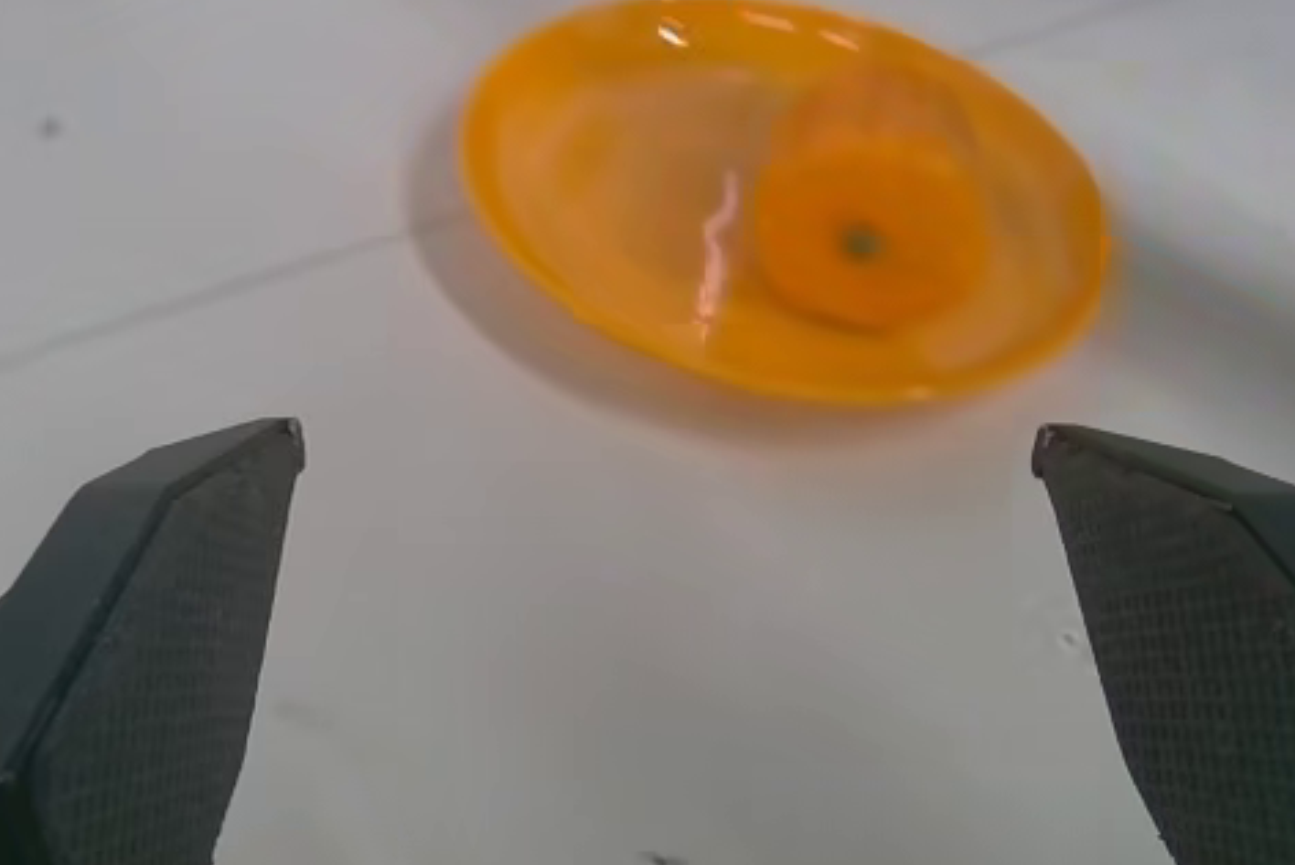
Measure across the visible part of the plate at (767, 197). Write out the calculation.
Actual span ≈ 18.7 cm
Edges: (455, 139), (1105, 261)
Span in pixels = √((1105 - 455)² + (261 - 139)²) = 661 px
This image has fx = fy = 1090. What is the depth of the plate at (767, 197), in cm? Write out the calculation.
Depth = focal length · actual span / span in pixels = 1090 · 18.7 / 661 = 30.8 cm
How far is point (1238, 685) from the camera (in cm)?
7.3
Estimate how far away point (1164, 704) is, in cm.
8.3
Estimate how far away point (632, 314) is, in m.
0.287
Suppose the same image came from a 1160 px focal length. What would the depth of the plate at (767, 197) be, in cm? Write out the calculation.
Depth = focal length · actual span / span in pixels = 1160 · 18.7 / 661 = 32.8 cm
